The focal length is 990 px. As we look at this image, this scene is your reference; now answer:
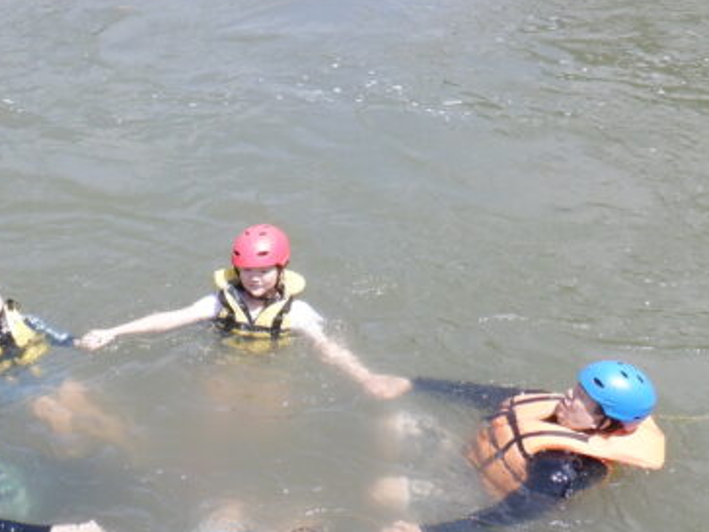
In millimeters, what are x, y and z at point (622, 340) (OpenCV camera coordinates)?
(1648, 459, 6366)

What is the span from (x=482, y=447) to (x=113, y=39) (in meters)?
6.39

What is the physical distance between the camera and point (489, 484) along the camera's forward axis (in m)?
5.26

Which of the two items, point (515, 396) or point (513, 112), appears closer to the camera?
point (515, 396)

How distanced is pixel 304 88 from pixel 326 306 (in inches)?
123

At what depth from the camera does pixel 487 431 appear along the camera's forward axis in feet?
17.6

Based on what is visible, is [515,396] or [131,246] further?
[131,246]

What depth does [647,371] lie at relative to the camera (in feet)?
20.2

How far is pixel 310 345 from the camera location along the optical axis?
6190mm

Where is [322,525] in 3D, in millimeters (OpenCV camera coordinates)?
(-174, 1333, 5135)

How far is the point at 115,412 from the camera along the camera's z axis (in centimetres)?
576

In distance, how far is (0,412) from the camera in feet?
18.7

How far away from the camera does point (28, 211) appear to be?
24.3 feet

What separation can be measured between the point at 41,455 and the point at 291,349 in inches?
63.9

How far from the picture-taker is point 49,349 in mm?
6055

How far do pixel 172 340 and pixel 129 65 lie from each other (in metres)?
4.08

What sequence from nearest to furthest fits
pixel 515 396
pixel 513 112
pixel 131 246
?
pixel 515 396
pixel 131 246
pixel 513 112

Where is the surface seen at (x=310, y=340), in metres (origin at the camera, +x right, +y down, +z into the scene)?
(-0.28, 0.46, 6.20)

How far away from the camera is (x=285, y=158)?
811cm

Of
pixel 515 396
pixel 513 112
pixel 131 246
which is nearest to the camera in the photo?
pixel 515 396

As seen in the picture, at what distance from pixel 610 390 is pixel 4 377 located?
3.45 metres

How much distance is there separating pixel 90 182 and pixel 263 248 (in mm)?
2630
